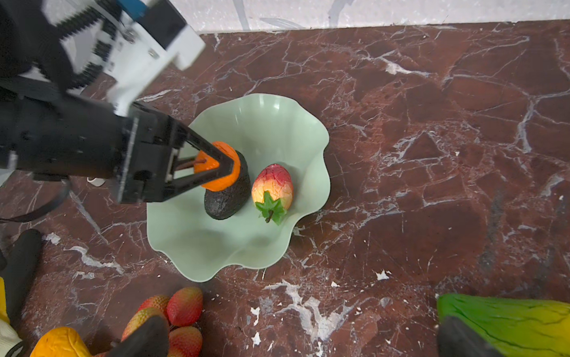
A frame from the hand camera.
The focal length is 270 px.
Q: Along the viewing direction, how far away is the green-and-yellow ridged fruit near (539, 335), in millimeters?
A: It's about 189 millimeters away.
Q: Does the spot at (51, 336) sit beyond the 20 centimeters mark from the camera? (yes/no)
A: yes
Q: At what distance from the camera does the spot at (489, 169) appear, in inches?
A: 11.7 inches or so.
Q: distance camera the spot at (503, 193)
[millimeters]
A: It's roughly 281 millimeters from the lens.
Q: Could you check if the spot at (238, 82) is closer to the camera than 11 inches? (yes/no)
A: no
